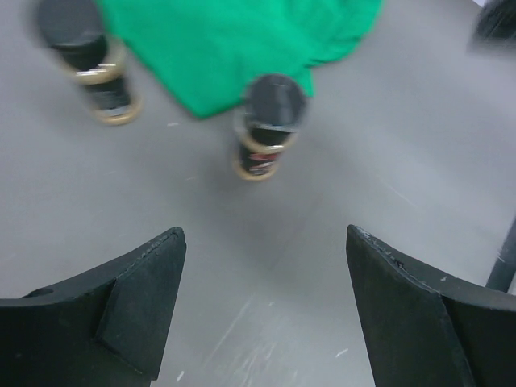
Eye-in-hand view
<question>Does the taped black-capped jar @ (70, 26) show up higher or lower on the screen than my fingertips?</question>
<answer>higher</answer>
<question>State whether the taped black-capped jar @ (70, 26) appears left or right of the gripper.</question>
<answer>left</answer>
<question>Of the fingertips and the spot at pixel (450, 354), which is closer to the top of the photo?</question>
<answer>the fingertips</answer>
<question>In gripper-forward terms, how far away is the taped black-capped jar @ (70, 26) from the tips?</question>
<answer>9.8 centimeters</answer>
